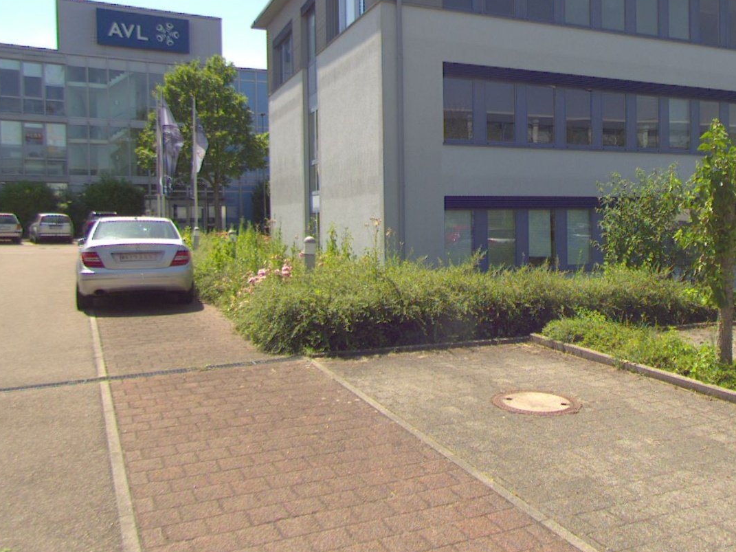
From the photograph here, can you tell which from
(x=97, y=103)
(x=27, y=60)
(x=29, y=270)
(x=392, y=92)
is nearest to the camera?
(x=392, y=92)

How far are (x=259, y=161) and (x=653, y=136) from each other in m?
26.1

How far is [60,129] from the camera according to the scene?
1776 inches

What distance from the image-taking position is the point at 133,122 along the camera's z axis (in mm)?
46686

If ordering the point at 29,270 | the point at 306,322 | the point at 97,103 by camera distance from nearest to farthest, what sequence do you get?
the point at 306,322, the point at 29,270, the point at 97,103

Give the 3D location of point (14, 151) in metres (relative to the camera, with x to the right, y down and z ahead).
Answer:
(-21.39, -7.40, 43.95)

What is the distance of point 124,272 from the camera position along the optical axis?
10.8 meters

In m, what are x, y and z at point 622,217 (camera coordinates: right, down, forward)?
(4.67, -1.01, 12.03)

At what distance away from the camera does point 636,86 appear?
18.3 meters

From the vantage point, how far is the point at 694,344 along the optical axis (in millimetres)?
7997

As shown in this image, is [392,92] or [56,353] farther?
[392,92]

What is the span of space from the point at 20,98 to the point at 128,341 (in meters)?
41.6

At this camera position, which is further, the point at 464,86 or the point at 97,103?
the point at 97,103

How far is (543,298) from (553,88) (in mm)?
10761

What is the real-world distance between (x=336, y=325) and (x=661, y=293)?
496 cm

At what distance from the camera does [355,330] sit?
7600 mm

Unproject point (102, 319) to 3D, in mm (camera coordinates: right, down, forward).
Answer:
(-3668, 565, 10080)

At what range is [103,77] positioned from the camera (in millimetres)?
47523

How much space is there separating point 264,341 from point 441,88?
409 inches

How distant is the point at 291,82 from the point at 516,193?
1079 centimetres

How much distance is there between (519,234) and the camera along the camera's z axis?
57.6ft

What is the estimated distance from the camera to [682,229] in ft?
19.7
